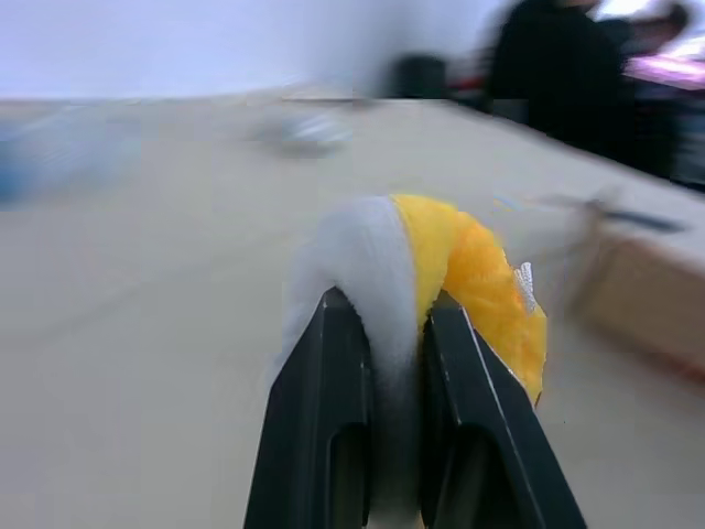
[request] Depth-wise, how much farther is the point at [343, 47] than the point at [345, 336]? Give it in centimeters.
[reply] 76.4 cm.
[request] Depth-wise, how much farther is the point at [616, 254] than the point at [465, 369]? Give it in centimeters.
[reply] 21.0 cm.
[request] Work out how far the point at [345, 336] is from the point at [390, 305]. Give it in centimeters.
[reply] 1.0 cm.
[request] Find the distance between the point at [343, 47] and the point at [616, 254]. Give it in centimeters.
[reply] 71.9 cm.
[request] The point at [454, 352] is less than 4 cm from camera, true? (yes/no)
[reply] No.
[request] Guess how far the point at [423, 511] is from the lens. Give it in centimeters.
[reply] 6.8 cm.
